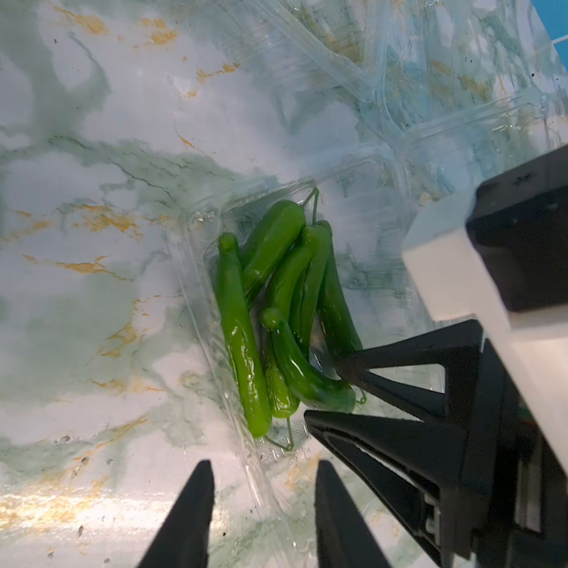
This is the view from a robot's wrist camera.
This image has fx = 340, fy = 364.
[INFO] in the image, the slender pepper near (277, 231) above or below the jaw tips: Above
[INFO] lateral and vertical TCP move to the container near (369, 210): 3.3 inches right; 0.7 inches up
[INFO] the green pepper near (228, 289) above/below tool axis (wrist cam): 0.2 inches up
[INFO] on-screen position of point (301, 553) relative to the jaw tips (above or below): Below
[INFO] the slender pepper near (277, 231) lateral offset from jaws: 0.4 inches right
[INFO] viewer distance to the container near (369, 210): 10.1 inches
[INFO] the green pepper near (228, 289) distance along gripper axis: 3.8 inches
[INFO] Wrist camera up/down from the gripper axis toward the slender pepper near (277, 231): Up
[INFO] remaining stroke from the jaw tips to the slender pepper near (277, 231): 4.7 inches
